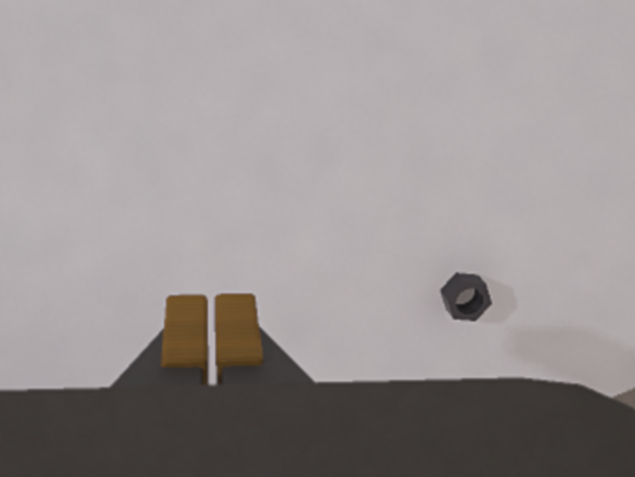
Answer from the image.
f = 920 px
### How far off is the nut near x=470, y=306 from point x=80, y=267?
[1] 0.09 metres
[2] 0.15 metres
[1]

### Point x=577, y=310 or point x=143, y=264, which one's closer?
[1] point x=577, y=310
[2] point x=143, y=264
[2]

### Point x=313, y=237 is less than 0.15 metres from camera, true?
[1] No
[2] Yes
[1]

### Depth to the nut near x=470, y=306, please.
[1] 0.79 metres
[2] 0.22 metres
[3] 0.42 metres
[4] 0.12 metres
[2]

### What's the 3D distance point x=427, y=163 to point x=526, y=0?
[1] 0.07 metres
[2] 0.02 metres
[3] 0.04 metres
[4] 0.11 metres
[3]

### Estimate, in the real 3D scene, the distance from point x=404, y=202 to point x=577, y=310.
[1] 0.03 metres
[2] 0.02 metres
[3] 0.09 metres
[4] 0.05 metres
[4]

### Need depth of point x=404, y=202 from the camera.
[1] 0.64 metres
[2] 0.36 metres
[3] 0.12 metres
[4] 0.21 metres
[4]

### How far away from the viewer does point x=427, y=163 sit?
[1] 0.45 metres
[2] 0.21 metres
[2]

